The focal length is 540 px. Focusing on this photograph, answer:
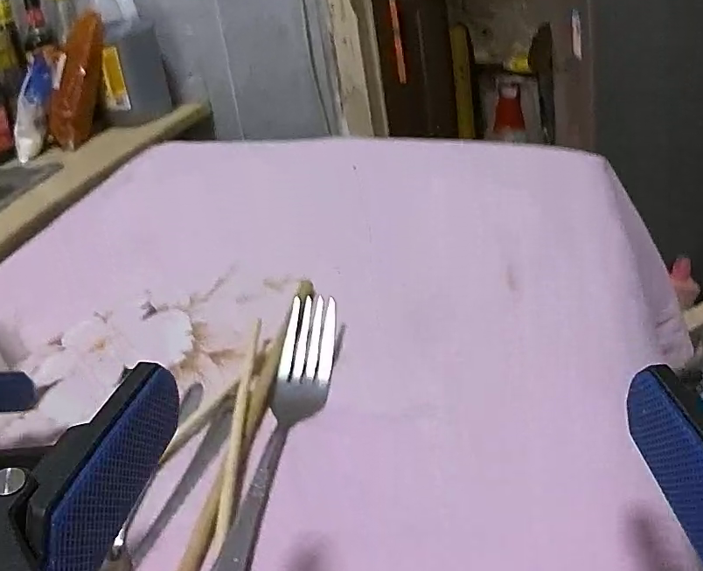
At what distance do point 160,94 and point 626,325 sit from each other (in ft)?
2.310

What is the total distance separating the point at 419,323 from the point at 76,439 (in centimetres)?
20.2

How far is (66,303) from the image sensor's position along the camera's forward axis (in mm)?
339

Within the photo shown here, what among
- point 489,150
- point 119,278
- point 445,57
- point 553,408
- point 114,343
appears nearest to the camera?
point 553,408

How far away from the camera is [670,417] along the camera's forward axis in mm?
84

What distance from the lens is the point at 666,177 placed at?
3.167ft

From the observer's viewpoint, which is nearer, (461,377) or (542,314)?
(461,377)

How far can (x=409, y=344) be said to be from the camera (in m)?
0.255

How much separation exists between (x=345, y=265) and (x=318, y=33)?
47.7cm

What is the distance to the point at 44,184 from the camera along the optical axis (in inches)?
22.63

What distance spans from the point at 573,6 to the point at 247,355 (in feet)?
3.397

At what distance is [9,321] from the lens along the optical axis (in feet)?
1.084

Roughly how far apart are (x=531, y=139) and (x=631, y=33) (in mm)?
720

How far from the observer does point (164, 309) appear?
311 mm

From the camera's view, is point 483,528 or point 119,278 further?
point 119,278

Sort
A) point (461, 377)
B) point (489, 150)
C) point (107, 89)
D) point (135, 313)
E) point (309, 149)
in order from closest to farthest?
point (461, 377) < point (135, 313) < point (489, 150) < point (309, 149) < point (107, 89)

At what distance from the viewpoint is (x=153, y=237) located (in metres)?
0.396

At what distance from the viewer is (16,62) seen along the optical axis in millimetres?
729

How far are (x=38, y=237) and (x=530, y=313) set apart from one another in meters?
0.426

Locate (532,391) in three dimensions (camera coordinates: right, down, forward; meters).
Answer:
(0.075, 0.046, 0.214)

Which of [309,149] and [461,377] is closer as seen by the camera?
[461,377]

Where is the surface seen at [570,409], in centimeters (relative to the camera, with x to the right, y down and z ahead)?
(8.7, 5.2, 20.2)

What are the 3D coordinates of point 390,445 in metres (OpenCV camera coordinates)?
(0.015, 0.064, 0.208)
